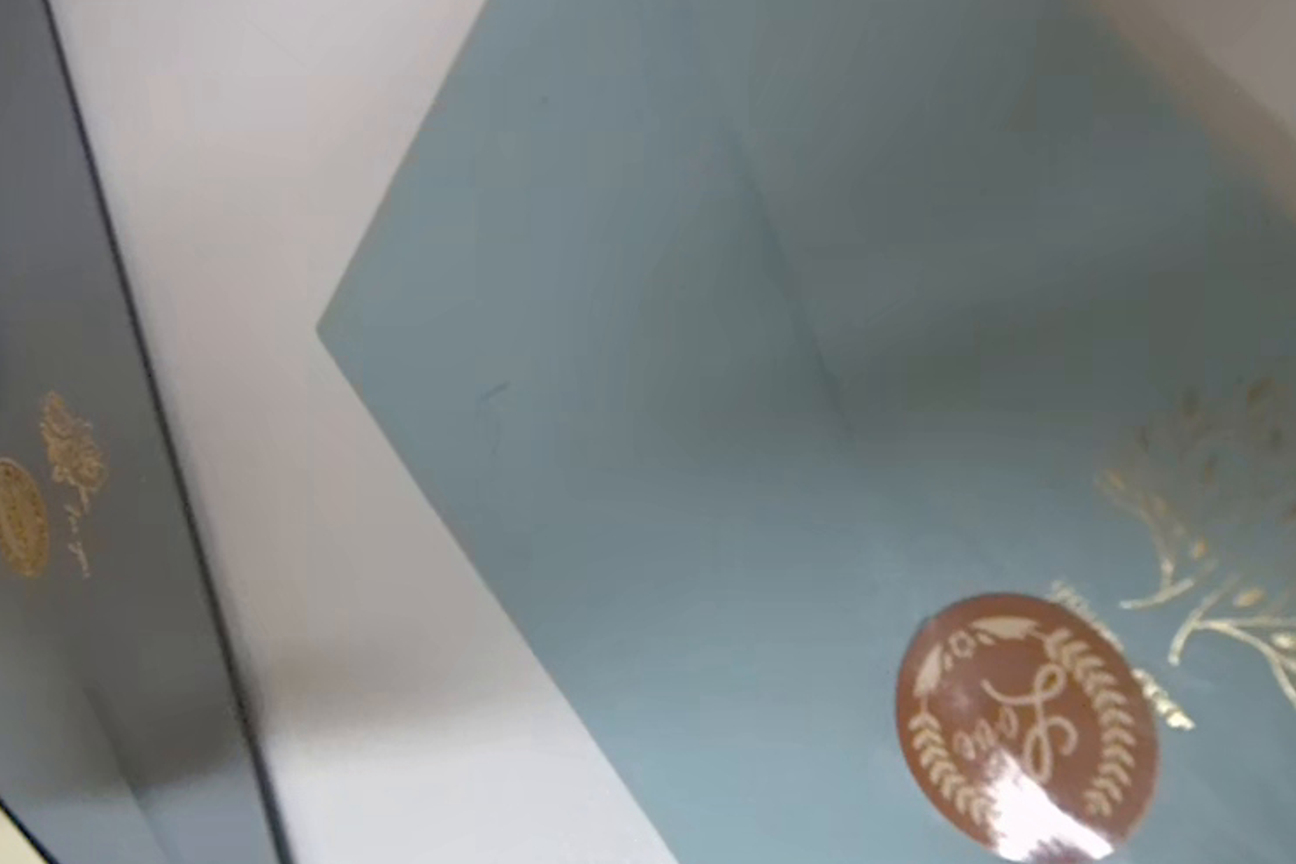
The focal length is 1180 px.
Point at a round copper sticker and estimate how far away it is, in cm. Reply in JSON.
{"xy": [1025, 724], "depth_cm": 13.6}
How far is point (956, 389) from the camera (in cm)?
13.3
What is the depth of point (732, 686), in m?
0.156
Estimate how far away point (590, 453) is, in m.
0.162
